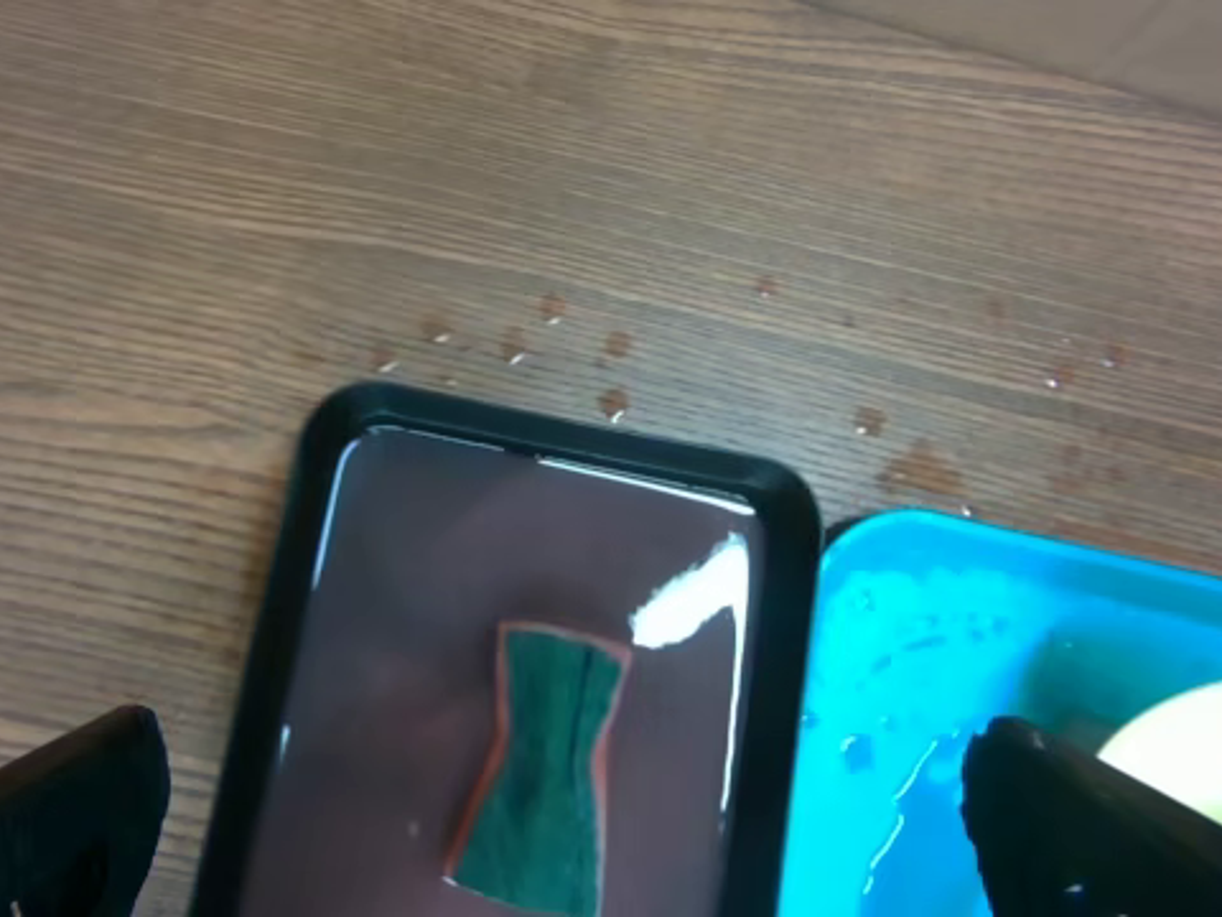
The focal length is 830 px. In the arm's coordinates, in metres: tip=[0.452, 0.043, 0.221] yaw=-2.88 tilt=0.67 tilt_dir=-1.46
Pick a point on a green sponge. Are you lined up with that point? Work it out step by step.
Green sponge: at (528, 849)
Spot straight below the gripper: (494, 669)
Gap right in the picture: about 0.011 m
Gap up in the picture: about -0.058 m
Picture right, in the arm's axes = (cos(yaw), sin(yaw)) = (cos(-2.88), sin(-2.88)) = (-0.966, -0.259)
Picture up, in the arm's axes = (-sin(yaw), cos(yaw)) = (0.259, -0.966)
Move = gap right * picture right + gap up * picture up = 0.011 * (-0.966, -0.259) + (-0.058) * (0.259, -0.966) = (-0.026, 0.053) m
Goal = tip + move = (0.452, 0.043) + (-0.026, 0.053) = (0.426, 0.096) m
Length of the move = sqrt((-0.026)^2 + 0.053^2) = 0.059 m
Lined up (within 0.02 m)? 0.059 >= 0.02, so no
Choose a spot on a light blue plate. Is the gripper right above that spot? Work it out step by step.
Light blue plate: at (986, 622)
Spot straight below the gripper: (494, 669)
Gap right in the picture: about 0.199 m
Gap up in the picture: about 0.018 m
Picture right, in the arm's axes = (cos(yaw), sin(yaw)) = (cos(-2.88), sin(-2.88)) = (-0.966, -0.259)
Picture up, in the arm's axes = (-sin(yaw), cos(yaw)) = (0.259, -0.966)
Move = gap right * picture right + gap up * picture up = 0.199 * (-0.966, -0.259) + 0.018 * (0.259, -0.966) = (-0.188, -0.069) m
Goal = tip + move = (0.452, 0.043) + (-0.188, -0.069) = (0.264, -0.026) m
Length of the move = sqrt((-0.188)^2 + (-0.069)^2) = 0.200 m
Lined up (within 0.02 m)? 0.200 >= 0.02, so no
